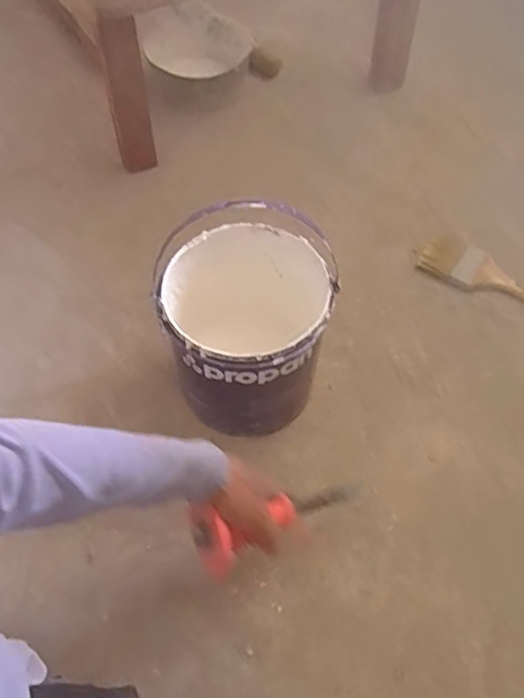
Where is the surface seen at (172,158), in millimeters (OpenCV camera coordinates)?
(-153, -323, 968)

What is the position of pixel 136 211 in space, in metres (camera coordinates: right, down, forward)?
(-0.205, -0.223, 0.925)

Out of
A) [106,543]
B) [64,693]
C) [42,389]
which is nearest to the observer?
[64,693]

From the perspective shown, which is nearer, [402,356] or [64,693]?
[64,693]

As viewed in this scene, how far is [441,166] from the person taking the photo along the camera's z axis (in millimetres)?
965

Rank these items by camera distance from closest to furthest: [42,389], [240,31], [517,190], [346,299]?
[42,389] < [346,299] < [517,190] < [240,31]

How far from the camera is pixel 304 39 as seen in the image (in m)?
1.187

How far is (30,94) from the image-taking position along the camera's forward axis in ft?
3.533

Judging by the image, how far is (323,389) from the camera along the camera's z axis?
2.430 ft

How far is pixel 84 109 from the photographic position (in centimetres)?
105.3

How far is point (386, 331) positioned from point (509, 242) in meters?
0.257

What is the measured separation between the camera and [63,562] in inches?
24.03

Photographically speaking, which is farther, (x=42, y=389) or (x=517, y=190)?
(x=517, y=190)

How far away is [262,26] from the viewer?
1.178m

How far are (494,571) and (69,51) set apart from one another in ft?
3.835

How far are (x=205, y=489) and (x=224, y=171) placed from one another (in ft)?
1.985

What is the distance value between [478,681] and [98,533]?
425 millimetres

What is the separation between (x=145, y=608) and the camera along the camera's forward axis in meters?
0.594

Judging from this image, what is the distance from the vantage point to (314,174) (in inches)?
37.47

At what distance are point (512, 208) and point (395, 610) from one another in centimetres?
62.4

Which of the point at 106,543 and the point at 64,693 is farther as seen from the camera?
the point at 106,543

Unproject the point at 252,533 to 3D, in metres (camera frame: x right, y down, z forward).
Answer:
(-0.009, 0.171, 0.520)

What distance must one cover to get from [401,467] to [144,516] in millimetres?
310
